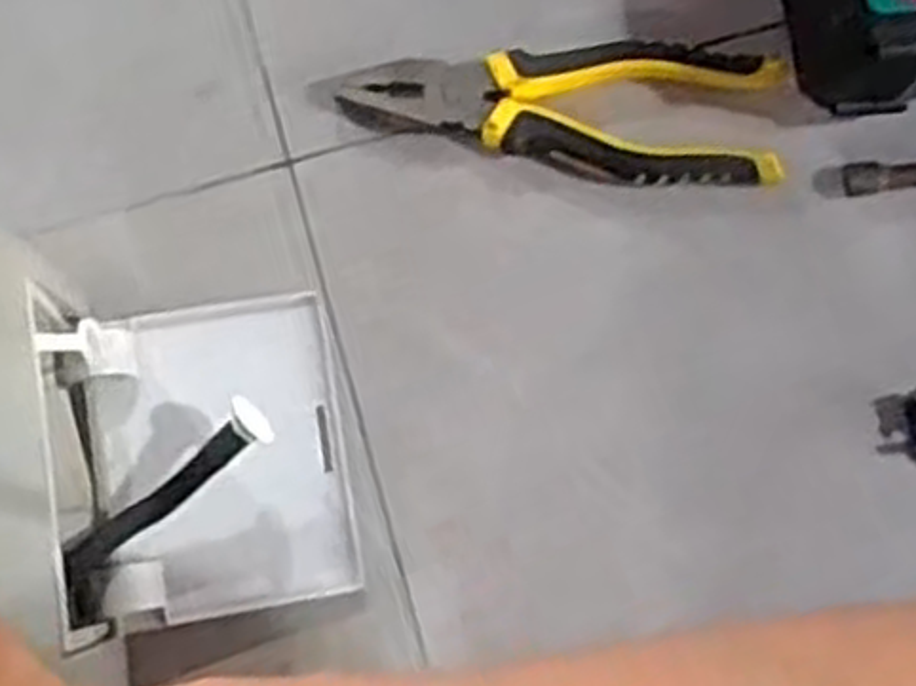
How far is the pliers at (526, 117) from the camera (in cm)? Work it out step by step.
Edges: (367, 129), (774, 154)
Actual size parallel to the image plane: about 17.0 cm
Size in the image = sqrt((774 - 367)^2 + (154 - 129)^2) = 408 px
Focal length: about 1380 px
Distance = focal length * actual size / size in the image = 1380 * 17.0 / 408 = 57.5 cm
